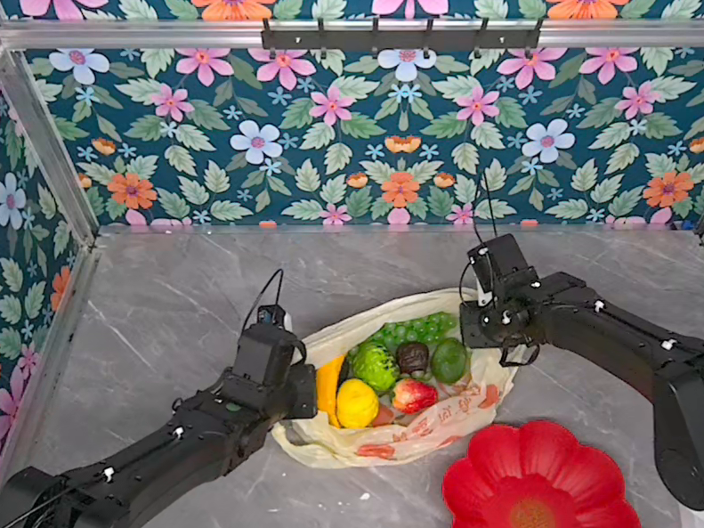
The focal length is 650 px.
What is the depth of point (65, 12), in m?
0.934
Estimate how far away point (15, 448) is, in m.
1.006
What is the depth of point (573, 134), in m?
1.118
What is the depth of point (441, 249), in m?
1.211
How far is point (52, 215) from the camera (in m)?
1.168
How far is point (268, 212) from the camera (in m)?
1.245
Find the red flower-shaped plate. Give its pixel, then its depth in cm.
(542, 514), 89.1 cm
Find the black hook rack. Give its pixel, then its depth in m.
(321, 39), 0.935 m
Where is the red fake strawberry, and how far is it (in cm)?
(411, 395), 96.3 cm
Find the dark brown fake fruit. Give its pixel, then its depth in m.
(414, 358), 0.997 m
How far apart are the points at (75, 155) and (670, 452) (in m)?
1.033
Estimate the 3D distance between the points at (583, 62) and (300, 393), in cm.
66.5
